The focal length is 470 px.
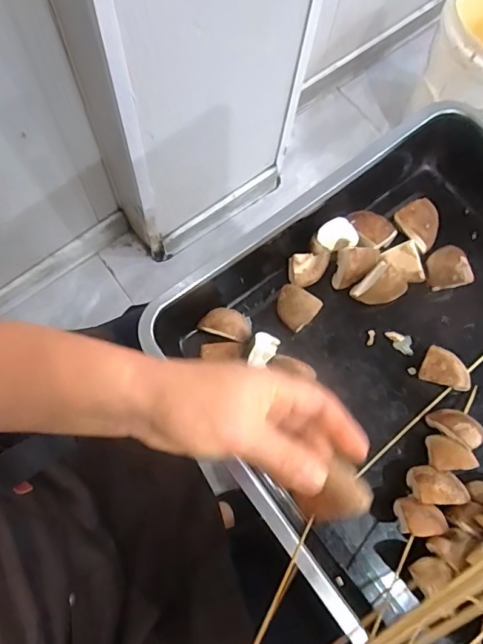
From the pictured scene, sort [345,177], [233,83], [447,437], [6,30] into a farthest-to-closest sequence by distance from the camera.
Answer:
[233,83] > [6,30] > [345,177] > [447,437]

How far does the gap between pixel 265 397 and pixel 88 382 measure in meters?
0.112

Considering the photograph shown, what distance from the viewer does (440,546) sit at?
39.8 cm

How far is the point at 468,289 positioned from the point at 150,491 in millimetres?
415

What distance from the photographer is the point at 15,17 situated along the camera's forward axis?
2.131ft

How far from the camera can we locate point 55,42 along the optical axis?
0.724 metres

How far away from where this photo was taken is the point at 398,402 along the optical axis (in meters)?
0.470

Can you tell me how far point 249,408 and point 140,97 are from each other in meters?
0.646

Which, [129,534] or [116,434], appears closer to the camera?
[116,434]

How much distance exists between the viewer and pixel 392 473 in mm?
449

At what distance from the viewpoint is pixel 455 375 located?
1.498 feet

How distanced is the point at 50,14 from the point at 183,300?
1.639 ft

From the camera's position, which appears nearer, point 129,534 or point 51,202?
point 129,534

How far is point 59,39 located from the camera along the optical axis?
28.58 inches

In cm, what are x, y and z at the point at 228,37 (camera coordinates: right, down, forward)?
(-2.4, -43.1, 78.1)

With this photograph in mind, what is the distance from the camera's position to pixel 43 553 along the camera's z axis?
1.165 ft

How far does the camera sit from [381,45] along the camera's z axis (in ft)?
4.729

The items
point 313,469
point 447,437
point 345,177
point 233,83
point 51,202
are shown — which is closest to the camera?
point 313,469

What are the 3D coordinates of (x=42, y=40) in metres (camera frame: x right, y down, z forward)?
(-0.289, -0.402, 0.705)

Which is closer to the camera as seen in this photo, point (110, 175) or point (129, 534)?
point (129, 534)

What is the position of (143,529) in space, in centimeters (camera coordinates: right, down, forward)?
(-11.6, 24.8, 53.0)

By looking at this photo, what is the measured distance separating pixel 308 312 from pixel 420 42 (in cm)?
137.5

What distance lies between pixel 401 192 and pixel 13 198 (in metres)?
0.720
